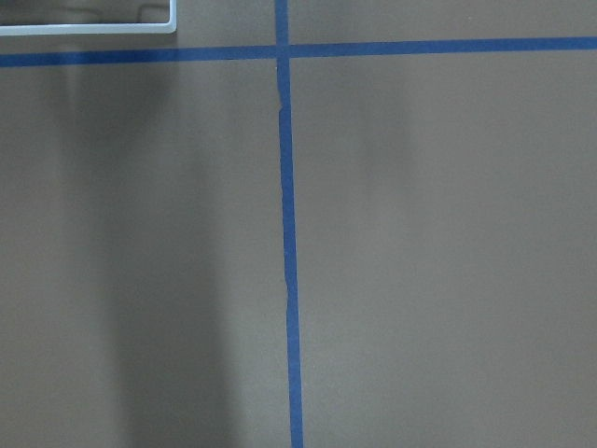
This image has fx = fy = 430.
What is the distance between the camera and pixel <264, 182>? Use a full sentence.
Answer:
Pixel <264, 182> appears at a camera distance of 34.1 centimeters.
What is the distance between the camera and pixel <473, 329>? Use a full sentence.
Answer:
Pixel <473, 329> appears at a camera distance of 35.2 centimeters.
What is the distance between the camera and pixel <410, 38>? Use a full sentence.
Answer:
Pixel <410, 38> appears at a camera distance of 33.9 centimeters.
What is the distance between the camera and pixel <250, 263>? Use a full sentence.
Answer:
Pixel <250, 263> appears at a camera distance of 34.4 centimeters.
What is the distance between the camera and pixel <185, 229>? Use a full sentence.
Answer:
Pixel <185, 229> appears at a camera distance of 34.1 centimeters.
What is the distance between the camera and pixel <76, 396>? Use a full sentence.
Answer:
Pixel <76, 396> appears at a camera distance of 34.5 centimeters.
